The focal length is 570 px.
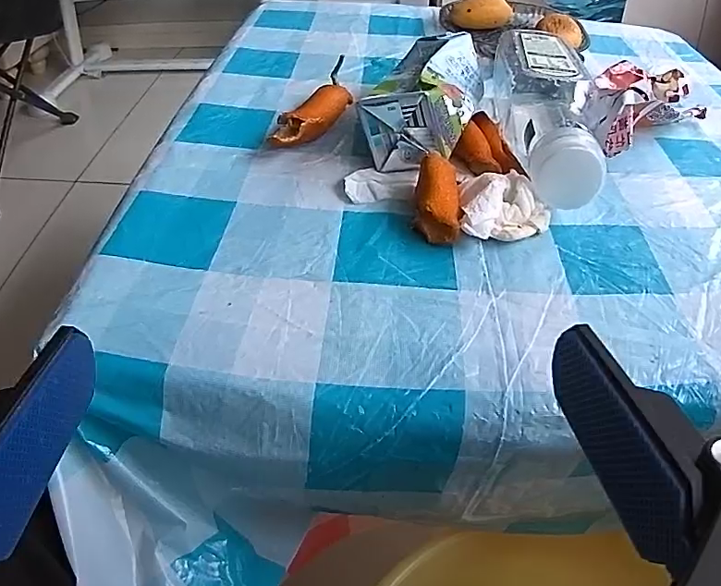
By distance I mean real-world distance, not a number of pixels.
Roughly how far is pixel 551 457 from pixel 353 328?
0.306 feet

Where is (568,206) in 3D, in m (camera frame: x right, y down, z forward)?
(0.107, -0.041, 0.278)

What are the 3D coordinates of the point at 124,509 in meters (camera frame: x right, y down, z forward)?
(-0.094, 0.095, 0.212)

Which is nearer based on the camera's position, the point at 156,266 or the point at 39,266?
the point at 156,266

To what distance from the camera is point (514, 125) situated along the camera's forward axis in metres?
0.31

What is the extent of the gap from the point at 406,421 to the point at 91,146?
3.875 feet

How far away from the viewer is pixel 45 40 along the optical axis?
133.0 centimetres

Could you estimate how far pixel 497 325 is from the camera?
22.9cm

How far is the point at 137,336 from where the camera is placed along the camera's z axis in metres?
0.21

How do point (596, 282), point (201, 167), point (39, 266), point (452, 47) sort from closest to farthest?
1. point (596, 282)
2. point (201, 167)
3. point (452, 47)
4. point (39, 266)

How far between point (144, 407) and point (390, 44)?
15.25 inches

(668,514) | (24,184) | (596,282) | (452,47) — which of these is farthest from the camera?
(24,184)

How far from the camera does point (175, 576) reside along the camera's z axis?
21.3cm

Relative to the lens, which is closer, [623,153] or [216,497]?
[216,497]

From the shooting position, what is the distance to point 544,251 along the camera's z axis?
269 mm

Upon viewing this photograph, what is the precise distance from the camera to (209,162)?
0.31m

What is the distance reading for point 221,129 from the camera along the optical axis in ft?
1.12

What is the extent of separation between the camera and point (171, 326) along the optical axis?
0.22 m

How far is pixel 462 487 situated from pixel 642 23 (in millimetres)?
1499

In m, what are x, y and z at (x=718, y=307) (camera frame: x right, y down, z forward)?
(0.170, 0.016, 0.235)

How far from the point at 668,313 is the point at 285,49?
0.37 meters

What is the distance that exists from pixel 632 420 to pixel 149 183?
0.28 m
